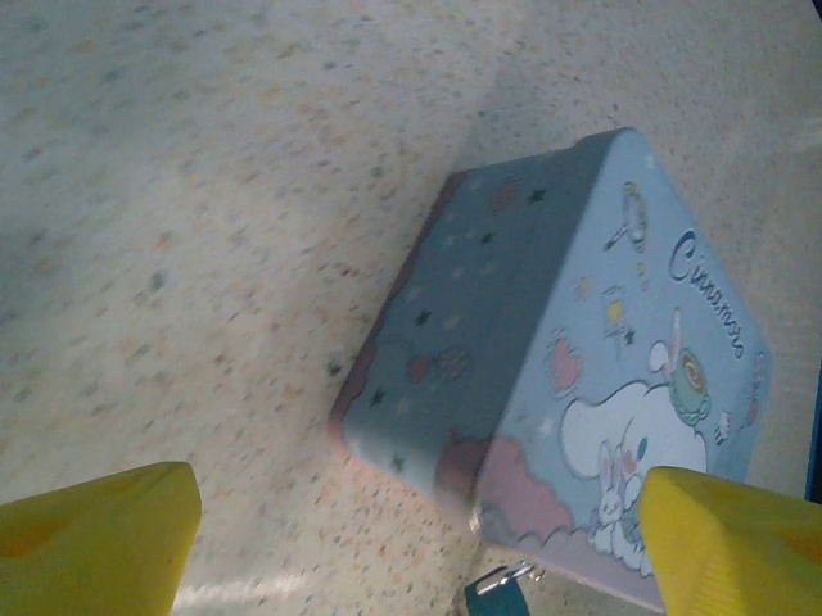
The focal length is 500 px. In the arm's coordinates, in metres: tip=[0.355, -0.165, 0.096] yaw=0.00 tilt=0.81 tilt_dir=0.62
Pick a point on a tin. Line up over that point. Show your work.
Tin: at (577, 348)
Going straight down, the gripper lands at: (245, 407)
Error right in the picture ≈ 0.064 m
Error up in the picture ≈ 0.021 m
Picture right, in the arm's axes = (cos(yaw), sin(yaw)) = (cos(0.00), sin(0.00)) = (1.000, 0.000)
Picture up, in the arm's axes = (-sin(yaw), cos(yaw)) = (0.000, 1.000)
Move = error right × picture right + error up × picture up = 0.064 × (1.000, 0.000) + 0.021 × (0.000, 1.000) = (0.064, 0.021) m
Goal = tip + move = (0.355, -0.165) + (0.064, 0.021) = (0.419, -0.144) m
Distance to move = √(0.064² + 0.021²) = 0.067 m
Already lined up (within 0.02 m)? 0.067 ≥ 0.02, so no
